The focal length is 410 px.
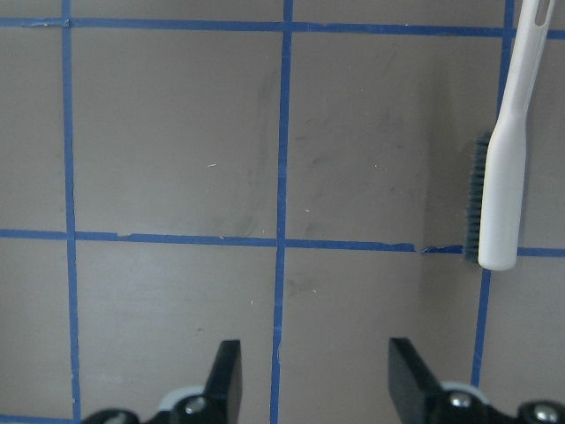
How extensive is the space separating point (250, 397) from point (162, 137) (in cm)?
32.7

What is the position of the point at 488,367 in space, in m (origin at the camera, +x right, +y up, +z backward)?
(0.244, -0.182, -0.486)

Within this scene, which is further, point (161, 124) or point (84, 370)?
point (84, 370)

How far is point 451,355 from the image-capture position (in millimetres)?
485

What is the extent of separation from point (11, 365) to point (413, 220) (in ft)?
1.698

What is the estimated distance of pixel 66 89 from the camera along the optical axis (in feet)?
1.498

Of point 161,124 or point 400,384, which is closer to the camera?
point 400,384

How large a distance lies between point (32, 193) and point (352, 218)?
37.1 centimetres

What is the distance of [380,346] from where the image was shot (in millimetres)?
486

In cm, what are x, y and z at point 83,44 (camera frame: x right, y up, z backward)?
(-22.1, 18.6, -45.0)

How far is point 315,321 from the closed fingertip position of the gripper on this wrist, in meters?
0.332

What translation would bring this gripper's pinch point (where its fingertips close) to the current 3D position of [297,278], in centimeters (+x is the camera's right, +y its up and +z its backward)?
(0.4, -1.8, -31.8)

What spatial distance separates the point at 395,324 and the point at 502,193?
0.622ft

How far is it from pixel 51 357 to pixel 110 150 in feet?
0.869

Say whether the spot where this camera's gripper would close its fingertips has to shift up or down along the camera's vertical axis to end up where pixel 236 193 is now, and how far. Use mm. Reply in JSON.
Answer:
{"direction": "up", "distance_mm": 81}

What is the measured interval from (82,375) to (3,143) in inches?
11.46

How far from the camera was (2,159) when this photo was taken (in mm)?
469

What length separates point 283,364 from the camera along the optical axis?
0.493 metres

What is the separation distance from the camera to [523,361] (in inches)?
19.04

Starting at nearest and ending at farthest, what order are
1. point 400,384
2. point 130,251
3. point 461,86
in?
point 400,384 < point 461,86 < point 130,251

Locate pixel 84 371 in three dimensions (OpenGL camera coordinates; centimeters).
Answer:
(-24.4, -19.4, -50.1)

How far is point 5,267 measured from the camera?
486 millimetres

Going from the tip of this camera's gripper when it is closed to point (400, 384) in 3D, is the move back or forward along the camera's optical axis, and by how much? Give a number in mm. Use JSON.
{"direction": "back", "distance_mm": 20}

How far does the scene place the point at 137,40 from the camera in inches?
17.63

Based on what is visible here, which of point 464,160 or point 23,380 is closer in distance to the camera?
point 464,160

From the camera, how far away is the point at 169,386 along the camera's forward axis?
50.0 centimetres

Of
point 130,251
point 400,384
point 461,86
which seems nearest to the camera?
point 400,384
